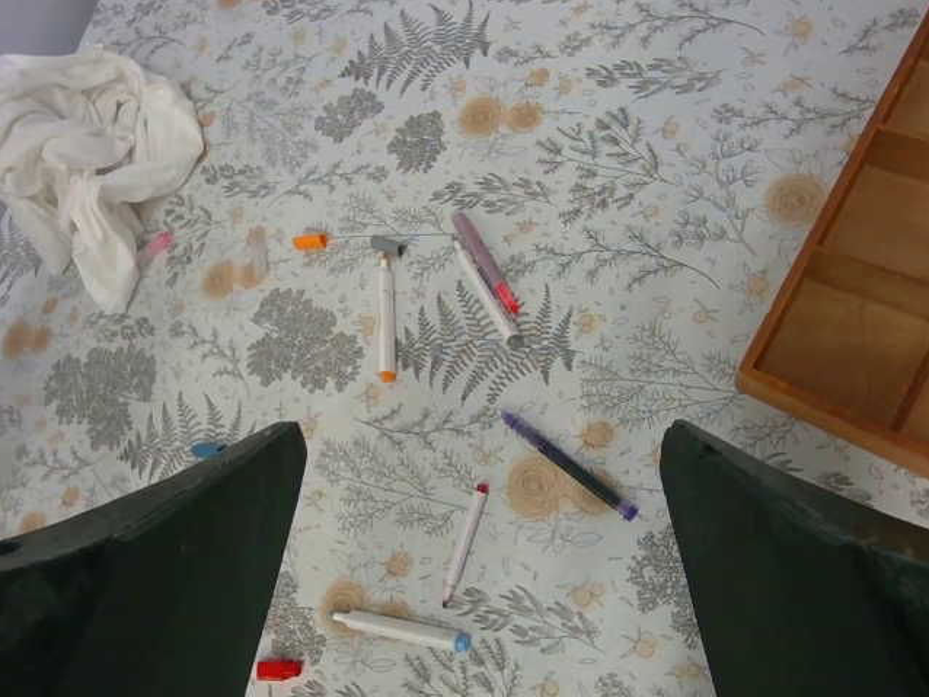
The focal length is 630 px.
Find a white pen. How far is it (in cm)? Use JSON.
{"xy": [505, 325], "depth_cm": 46.7}
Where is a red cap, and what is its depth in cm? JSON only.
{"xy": [274, 668], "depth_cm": 46.1}
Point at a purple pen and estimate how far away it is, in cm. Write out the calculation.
Location: (522, 428)
Edges: (501, 412), (635, 515)
Size in the image = √((635 − 501)² + (515 − 412)²) = 169 px
Actual size ≈ 11.6 cm
Depth = focal length × actual size ÷ size in the image = 630 × 11.6 ÷ 169 = 43.2 cm
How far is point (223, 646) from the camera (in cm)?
10.5
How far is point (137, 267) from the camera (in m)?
0.637
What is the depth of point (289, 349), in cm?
54.6
